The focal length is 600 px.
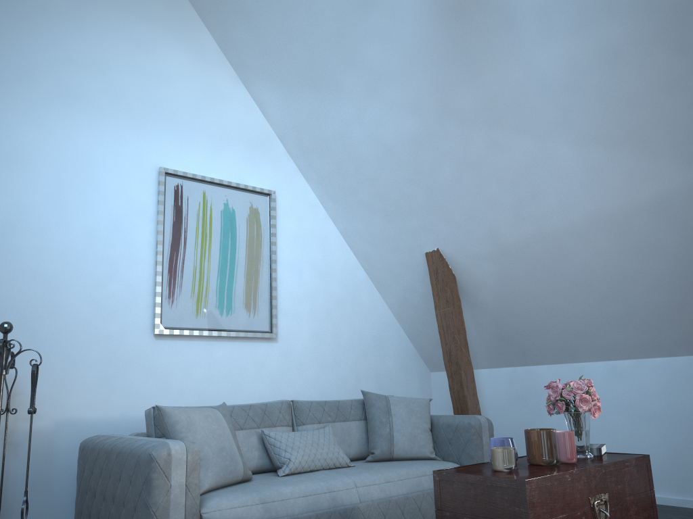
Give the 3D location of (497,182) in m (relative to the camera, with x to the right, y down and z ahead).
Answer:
(1.01, -0.52, 4.03)

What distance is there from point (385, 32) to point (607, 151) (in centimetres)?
156

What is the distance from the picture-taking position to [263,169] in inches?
192

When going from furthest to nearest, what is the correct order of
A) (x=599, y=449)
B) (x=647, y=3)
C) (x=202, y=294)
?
(x=202, y=294), (x=647, y=3), (x=599, y=449)

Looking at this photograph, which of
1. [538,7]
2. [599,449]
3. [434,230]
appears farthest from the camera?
[434,230]

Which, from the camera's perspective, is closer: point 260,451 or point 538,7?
point 538,7

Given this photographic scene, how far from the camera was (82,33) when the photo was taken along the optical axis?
4.12 meters

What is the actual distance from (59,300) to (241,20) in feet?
7.94

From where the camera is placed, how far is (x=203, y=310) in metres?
4.26

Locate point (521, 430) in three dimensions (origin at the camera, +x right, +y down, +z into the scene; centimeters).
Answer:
(141, 138, 484)

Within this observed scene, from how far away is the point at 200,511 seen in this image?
2.77 meters

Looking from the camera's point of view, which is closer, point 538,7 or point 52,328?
point 538,7

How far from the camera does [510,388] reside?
4.96 meters

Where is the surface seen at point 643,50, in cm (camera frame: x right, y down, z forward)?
(152, -107, 306)

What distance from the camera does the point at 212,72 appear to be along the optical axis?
4733 millimetres

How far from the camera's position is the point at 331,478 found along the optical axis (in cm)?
336

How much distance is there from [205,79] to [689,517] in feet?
14.6

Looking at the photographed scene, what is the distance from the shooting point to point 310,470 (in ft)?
11.6

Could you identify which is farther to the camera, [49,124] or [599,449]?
[49,124]

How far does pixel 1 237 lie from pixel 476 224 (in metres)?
3.08

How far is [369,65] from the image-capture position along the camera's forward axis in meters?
4.09

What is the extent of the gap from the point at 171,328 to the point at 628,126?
3103 millimetres

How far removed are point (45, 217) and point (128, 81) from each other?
1182 millimetres
